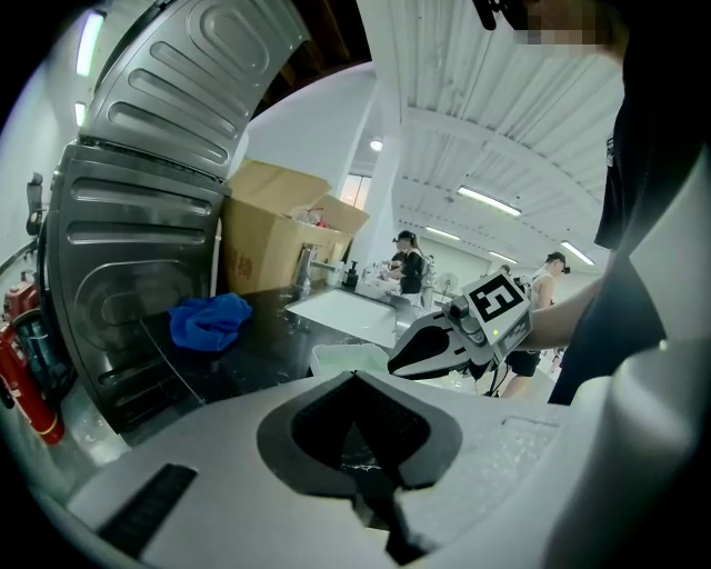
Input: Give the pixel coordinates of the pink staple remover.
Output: Not in the image.
Input: From where the camera is, is the point at column 490, row 307 the more distant one compared to the dish? Return a boolean.
Output: False
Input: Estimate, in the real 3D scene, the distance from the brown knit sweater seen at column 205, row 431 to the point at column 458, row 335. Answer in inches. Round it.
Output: Brown knit sweater not visible.
Input: checking depth order, the point at column 496, row 212 or the point at column 478, row 171 nearer the camera?
Output: point at column 478, row 171
